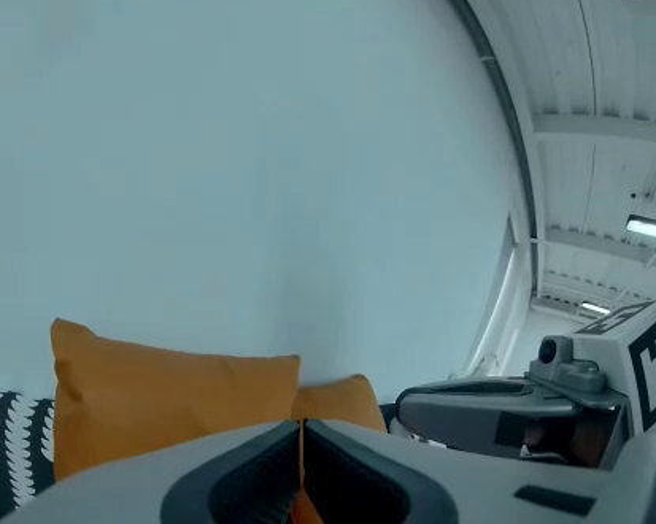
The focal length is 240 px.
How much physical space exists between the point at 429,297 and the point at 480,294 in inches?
30.80

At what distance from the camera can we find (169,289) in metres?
0.360

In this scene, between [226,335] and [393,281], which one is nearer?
[226,335]

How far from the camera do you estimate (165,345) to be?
0.356 meters

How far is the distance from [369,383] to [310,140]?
0.673 m

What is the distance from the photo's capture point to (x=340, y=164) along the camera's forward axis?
1.902ft

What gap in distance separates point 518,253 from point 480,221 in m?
2.307

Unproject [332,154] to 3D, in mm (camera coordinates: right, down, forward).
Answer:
(14, -257, 561)

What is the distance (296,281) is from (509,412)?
18.41 inches

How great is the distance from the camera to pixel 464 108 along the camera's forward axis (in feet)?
3.393

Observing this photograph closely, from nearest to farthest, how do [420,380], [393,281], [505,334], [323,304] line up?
[323,304], [393,281], [420,380], [505,334]

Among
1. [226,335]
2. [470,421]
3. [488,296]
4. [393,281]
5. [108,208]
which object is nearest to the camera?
[470,421]

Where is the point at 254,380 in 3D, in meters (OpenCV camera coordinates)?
(-0.105, 0.170, 0.309)

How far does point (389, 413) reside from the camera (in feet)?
2.609

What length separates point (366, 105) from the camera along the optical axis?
0.616m

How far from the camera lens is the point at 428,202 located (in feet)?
2.830

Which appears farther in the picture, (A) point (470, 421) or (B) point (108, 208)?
(B) point (108, 208)

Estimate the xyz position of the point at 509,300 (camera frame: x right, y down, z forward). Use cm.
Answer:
(250.2, 45.8, 290.6)

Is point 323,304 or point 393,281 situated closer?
point 323,304

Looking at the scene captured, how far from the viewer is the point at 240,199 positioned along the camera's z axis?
433 mm

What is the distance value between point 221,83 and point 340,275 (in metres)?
0.497

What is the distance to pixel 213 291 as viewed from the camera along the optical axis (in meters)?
0.413

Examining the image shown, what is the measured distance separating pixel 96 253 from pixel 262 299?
1.041 feet
